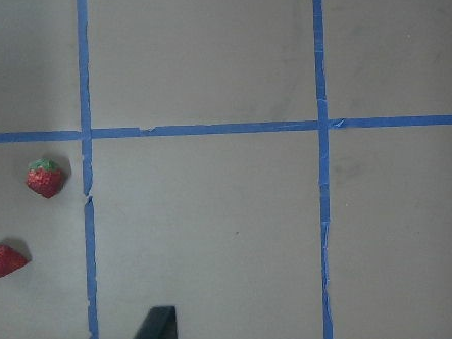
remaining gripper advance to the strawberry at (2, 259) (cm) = 29.0
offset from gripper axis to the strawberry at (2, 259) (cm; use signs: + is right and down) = [-28.8, 8.7]
